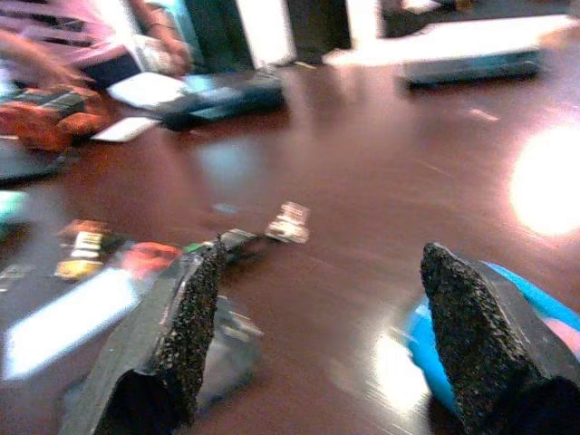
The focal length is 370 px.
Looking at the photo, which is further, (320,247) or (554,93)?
(554,93)

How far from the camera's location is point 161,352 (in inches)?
2.71

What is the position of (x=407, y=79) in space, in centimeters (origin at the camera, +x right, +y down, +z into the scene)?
(15.9, -18.3, 49.9)

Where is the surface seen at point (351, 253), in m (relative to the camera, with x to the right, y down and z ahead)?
(0.042, 0.028, 0.253)

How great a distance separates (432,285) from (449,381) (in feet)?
0.086

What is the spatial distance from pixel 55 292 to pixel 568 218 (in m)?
0.367

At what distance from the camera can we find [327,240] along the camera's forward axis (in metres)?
0.267

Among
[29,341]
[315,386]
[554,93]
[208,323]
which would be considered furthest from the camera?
[554,93]

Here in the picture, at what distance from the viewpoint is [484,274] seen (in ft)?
0.284

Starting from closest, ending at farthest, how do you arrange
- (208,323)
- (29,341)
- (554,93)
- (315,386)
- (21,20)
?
(208,323)
(315,386)
(29,341)
(554,93)
(21,20)

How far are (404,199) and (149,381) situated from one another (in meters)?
0.253

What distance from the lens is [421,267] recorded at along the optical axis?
0.376 feet

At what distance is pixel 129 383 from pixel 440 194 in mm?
267

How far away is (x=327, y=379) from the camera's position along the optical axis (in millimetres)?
181

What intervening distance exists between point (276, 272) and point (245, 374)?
2.97 inches

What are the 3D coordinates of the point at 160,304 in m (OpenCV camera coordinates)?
(-0.028, 0.020, 0.079)

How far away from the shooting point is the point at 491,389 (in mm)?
74

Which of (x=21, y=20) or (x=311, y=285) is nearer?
(x=311, y=285)

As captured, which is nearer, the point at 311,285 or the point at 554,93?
the point at 311,285

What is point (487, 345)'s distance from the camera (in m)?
0.076

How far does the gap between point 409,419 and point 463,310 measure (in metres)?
0.094

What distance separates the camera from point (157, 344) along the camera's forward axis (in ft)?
0.228

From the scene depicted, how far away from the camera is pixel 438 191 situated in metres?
0.288
